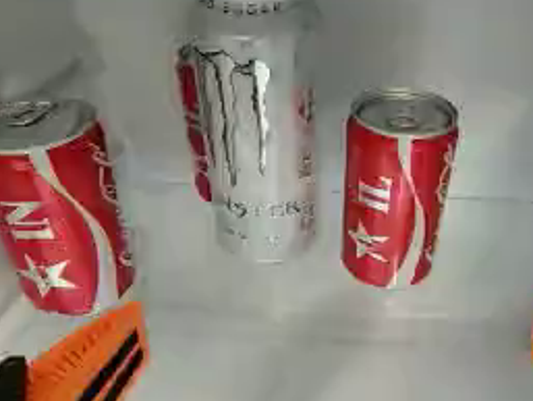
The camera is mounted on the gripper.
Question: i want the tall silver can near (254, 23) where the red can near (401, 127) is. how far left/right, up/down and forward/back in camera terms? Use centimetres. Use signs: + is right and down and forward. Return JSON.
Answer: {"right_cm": 6.8, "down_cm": 4.3, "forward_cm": 1.9}

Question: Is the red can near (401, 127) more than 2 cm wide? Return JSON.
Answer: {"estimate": true}

